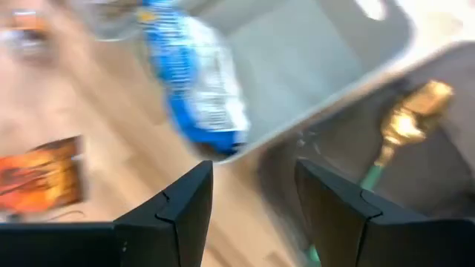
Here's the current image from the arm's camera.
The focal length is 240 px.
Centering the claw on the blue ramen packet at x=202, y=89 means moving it 4 cm to the left and 2 cm up.
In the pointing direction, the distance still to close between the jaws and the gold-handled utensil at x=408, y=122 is 12 cm.
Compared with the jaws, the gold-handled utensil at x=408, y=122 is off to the right.
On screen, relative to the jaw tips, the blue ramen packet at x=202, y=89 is higher.
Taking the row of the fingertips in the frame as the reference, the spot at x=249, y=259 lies below it.
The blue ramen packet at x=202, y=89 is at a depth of 18 cm.
